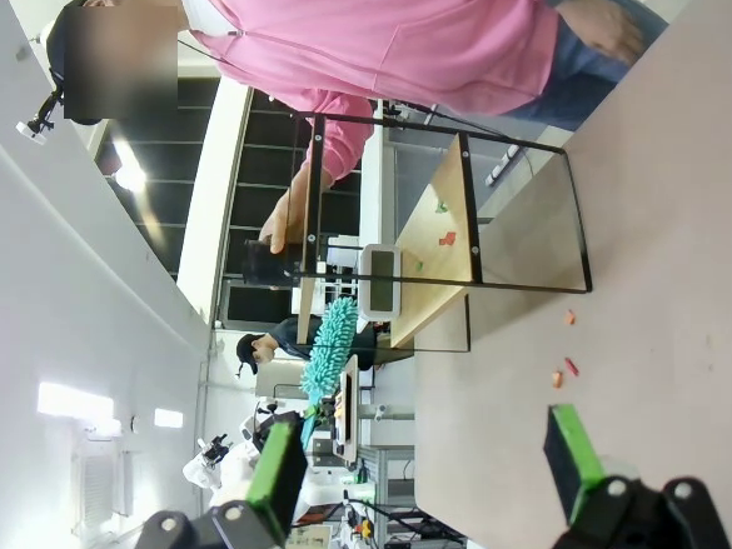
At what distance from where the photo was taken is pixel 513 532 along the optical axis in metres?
0.62

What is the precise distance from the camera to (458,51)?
60.2 cm

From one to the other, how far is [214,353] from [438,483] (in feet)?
15.25

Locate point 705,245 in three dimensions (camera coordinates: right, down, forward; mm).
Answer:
(308, -30, 335)

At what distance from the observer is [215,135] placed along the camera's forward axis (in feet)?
16.94

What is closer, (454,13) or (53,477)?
(454,13)

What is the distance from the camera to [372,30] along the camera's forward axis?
1.905ft

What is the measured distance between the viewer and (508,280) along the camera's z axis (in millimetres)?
770

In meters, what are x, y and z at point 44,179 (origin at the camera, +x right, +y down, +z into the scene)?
(-1.792, -0.556, 2.075)

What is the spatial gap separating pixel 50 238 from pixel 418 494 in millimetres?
2478

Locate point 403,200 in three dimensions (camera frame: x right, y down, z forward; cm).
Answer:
(20.9, -41.3, 251.7)

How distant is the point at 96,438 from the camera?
9.310 feet

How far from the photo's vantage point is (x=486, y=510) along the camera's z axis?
2.419 feet

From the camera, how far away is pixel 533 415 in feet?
2.07

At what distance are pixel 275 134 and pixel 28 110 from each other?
3859mm

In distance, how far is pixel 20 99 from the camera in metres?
1.67

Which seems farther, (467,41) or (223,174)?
(223,174)

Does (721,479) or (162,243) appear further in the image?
(162,243)

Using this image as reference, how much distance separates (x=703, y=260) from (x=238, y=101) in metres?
5.70

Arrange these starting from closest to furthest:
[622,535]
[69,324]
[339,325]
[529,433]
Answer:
[622,535] → [529,433] → [339,325] → [69,324]

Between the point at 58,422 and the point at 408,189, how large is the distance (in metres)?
2.64

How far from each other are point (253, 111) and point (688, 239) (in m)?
5.77

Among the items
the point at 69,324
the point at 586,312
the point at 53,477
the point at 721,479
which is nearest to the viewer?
the point at 721,479
